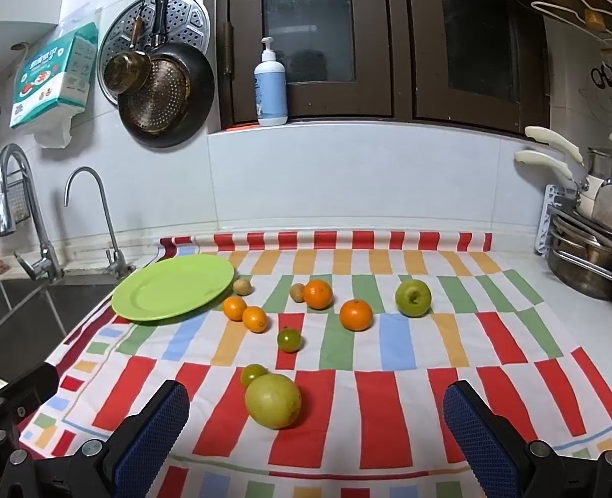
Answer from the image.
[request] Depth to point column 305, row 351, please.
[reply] About 34.2cm.
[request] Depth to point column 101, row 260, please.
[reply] About 67.9cm.
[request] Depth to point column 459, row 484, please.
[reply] About 16.8cm.
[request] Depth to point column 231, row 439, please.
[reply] About 23.2cm.
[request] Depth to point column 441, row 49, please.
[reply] About 51.7cm.
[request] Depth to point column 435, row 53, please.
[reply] About 52.3cm.
